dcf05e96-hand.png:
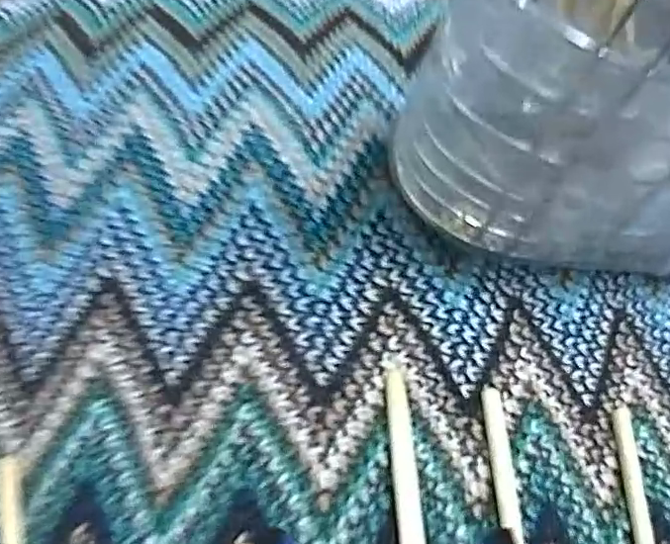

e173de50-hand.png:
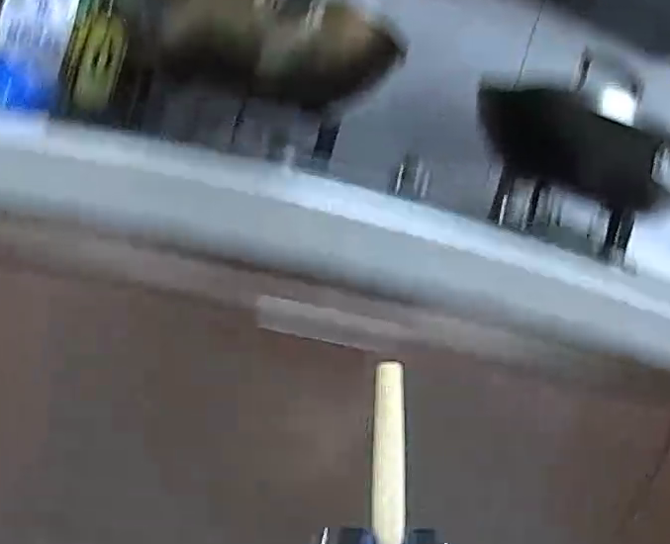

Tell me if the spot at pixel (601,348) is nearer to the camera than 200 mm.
no

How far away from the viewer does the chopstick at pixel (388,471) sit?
123 mm

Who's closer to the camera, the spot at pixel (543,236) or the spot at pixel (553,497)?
the spot at pixel (553,497)

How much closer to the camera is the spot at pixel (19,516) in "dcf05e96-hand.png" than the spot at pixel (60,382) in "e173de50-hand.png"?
248 mm

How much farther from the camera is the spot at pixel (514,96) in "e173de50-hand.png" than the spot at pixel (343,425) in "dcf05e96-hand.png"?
495 mm

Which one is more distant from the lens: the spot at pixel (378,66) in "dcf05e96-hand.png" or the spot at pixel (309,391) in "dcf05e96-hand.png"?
the spot at pixel (378,66) in "dcf05e96-hand.png"

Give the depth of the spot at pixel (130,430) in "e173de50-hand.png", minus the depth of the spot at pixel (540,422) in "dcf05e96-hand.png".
223 mm

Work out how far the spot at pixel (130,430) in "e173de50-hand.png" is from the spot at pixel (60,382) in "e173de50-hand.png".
59 mm

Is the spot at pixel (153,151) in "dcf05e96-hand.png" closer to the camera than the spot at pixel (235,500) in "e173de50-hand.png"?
yes

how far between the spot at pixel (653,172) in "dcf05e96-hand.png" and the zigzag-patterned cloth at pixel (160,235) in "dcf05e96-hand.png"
149 mm

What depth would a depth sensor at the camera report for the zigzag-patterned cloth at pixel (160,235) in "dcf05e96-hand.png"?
185 mm

